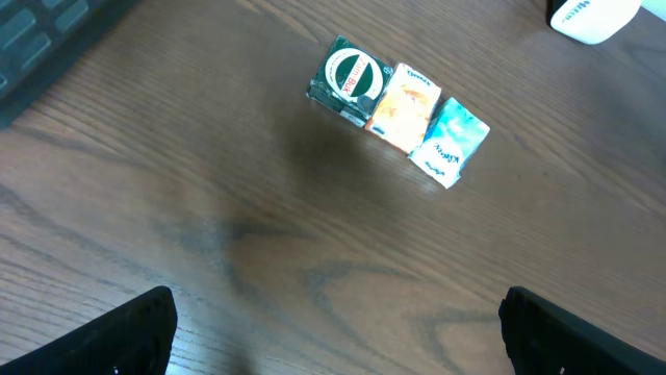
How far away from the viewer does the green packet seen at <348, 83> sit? About 30.5 centimeters.
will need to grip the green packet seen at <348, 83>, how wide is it Approximately 6.0 centimeters.
